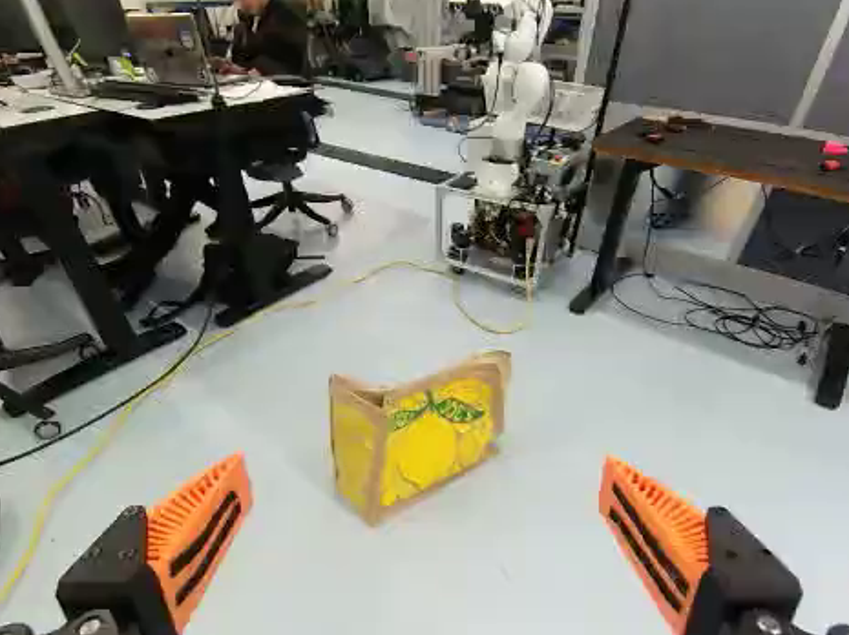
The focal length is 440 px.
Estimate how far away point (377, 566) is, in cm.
100.8
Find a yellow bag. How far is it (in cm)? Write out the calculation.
Location: (446, 446)
Endpoints: (331, 452), (502, 425)
Apparent span = sqrt((502 - 331)**2 + (452 - 425)**2) = 173 px
Actual span ~ 45.7 cm
Distance = focal length * actual span / apparent span = 440 * 45.7 / 173 = 116.2 cm
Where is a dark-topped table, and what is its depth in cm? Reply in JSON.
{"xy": [776, 174], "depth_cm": 118.5}
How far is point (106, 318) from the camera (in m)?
1.405
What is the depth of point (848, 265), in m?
1.599
